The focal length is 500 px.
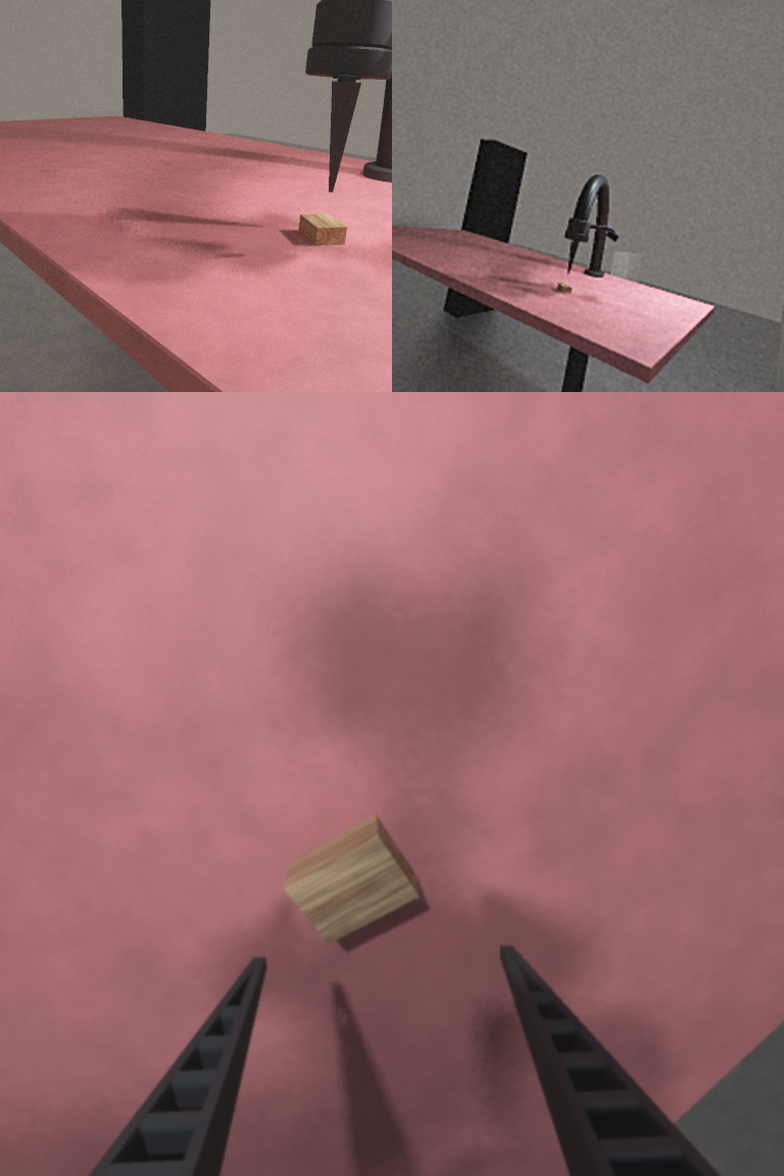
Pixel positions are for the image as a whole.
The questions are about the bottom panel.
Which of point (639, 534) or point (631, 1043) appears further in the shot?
point (631, 1043)

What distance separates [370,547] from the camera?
174 millimetres

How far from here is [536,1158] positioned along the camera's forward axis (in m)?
0.31

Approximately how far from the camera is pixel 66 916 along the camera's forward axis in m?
0.22

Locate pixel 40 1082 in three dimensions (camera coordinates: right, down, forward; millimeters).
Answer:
(-182, 154, 255)

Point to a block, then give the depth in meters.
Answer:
(350,881), 0.201 meters

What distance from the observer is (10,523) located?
0.16 m

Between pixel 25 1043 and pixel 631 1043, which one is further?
pixel 631 1043

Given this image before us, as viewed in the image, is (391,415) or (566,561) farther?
(566,561)

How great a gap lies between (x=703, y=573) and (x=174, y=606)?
191mm

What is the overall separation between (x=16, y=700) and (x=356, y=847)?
0.452ft

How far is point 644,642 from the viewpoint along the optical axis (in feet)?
0.64

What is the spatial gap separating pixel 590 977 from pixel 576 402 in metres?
0.24

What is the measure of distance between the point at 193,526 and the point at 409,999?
225mm

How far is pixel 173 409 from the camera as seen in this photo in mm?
155

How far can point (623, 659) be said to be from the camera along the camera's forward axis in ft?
0.64

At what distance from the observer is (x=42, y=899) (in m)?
0.22

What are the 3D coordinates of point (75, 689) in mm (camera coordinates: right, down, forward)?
(-117, -35, 184)
